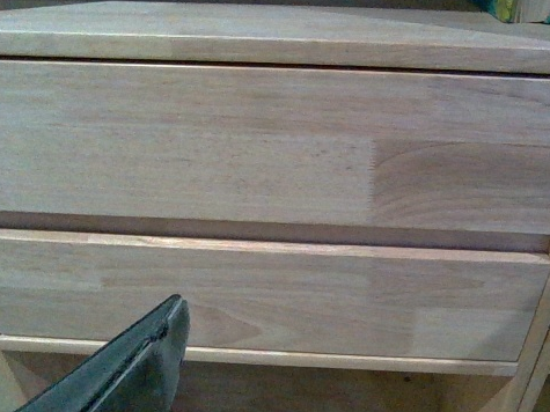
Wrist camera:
How much farther forward along the tool axis is the plain drawer fronts at (250, 144) than the fingertips (cm)? Roughly is fine.
27 cm from the fingertips.
Left of the end effector or right of it, where's the plain drawer fronts at (250, 144)?
Left.
